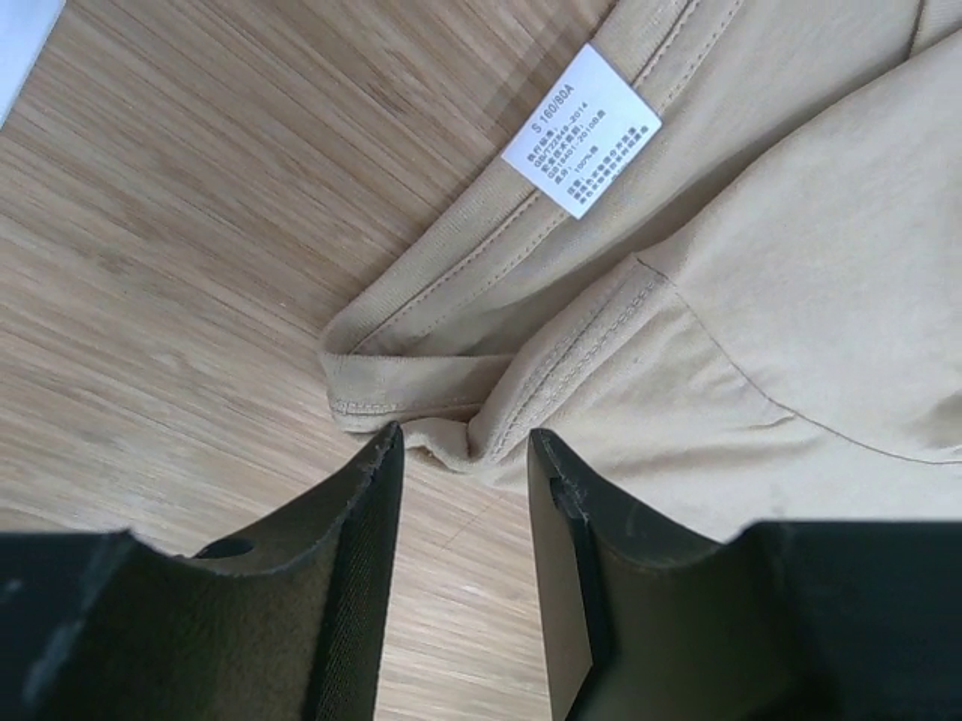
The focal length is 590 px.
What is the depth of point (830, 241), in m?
0.184
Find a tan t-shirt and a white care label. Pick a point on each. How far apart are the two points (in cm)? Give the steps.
Tan t-shirt: pixel (737, 337), depth ≈ 19.4 cm
White care label: pixel (592, 123), depth ≈ 14.7 cm
Offset across the image ≈ 7.6 cm
Depth offset = 19.4 − 14.7 = 4.7 cm
Straight-line distance = √(offset across the image² + depth offset²) = √(7.6² + 4.7²) = 8.9 cm
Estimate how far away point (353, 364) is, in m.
0.167
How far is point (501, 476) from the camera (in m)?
0.203
